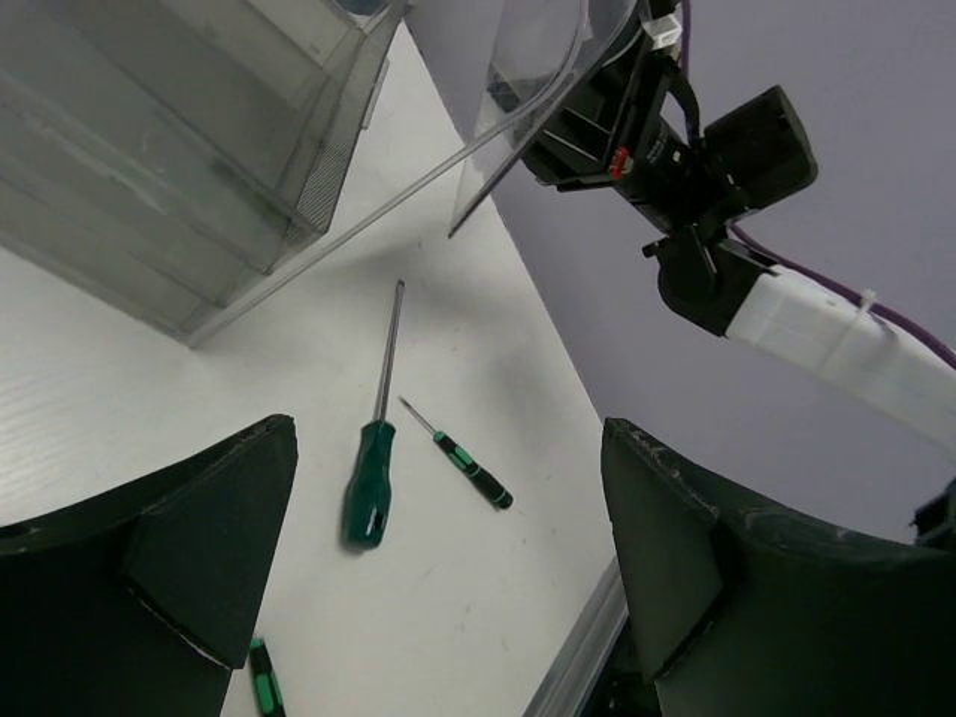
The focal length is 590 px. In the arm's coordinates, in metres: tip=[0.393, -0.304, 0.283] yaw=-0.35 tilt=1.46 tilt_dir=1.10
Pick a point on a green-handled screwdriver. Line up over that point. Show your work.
Green-handled screwdriver: at (480, 477)
Spot straight below the gripper: (96, 565)
Offset right in the image ≈ 0.281 m
Offset up in the image ≈ 0.116 m
Image right, in the arm's axes = (cos(yaw), sin(yaw)) = (cos(-0.35), sin(-0.35)) = (0.939, -0.343)
Image up, in the arm's axes = (-sin(yaw), cos(yaw)) = (0.343, 0.939)
Move = offset right * image right + offset up * image up = 0.281 * (0.939, -0.343) + 0.116 * (0.343, 0.939) = (0.304, 0.013) m
New position = tip + move = (0.393, -0.304) + (0.304, 0.013) = (0.697, -0.291) m
Distance to move = sqrt(0.304^2 + 0.013^2) = 0.304 m
Lined up already (within 0.02 m)? 0.304 >= 0.02, so no
